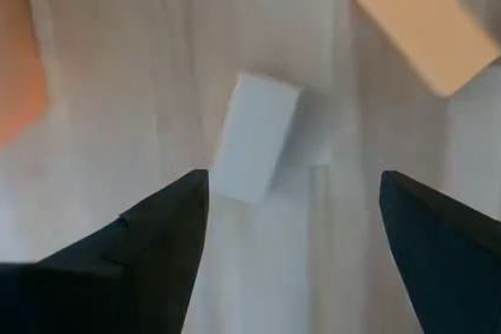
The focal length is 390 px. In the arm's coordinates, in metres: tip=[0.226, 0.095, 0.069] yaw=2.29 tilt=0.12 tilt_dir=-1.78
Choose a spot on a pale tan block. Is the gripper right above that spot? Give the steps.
Pale tan block: at (430, 22)
Where the gripper would land: (300, 119)
Offset right in the image ≈ 0.053 m
Offset up in the image ≈ 0.047 m
Image right, in the arm's axes = (cos(yaw), sin(yaw)) = (cos(2.29), sin(2.29)) = (-0.659, 0.752)
Image up, in the arm's axes = (-sin(yaw), cos(yaw)) = (-0.752, -0.659)
Move = offset right × image right + offset up × image up = 0.053 × (-0.659, 0.752) + 0.047 × (-0.752, -0.659) = (-0.070, 0.009) m
Target = tip + move = (0.226, 0.095) + (-0.070, 0.009) = (0.156, 0.104) m
Length of the move = √((-0.070)² + 0.009²) = 0.071 m
Lined up (within 0.02 m)? 0.071 ≥ 0.02, so no
